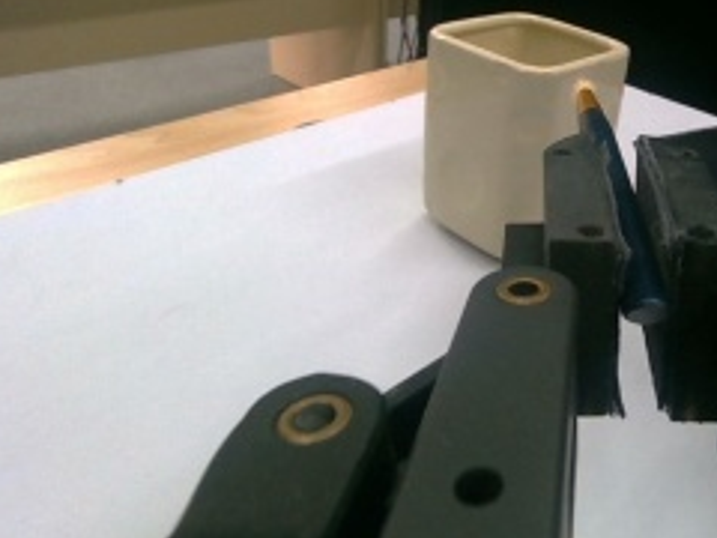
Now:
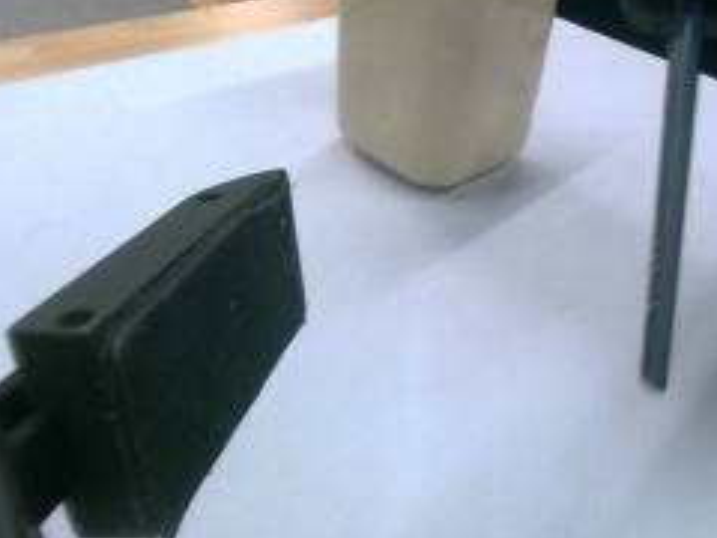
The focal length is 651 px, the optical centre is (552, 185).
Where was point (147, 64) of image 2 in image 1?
[253, 150]
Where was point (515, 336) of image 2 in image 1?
hidden
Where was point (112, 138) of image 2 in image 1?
[227, 223]
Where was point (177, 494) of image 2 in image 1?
on the gripper
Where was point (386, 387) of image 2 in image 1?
hidden
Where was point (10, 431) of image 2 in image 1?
on the gripper
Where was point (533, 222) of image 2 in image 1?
hidden
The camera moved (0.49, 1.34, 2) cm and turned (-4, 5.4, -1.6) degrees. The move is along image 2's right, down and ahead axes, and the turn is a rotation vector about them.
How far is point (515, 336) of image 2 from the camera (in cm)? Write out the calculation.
Match in image 1: hidden, so can't triangulate
Depth by eye ≈ 25.0 cm
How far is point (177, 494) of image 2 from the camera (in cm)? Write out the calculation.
Match in image 1: it moves with the camera, so can't triangulate
Depth by eye ≈ 6.6 cm
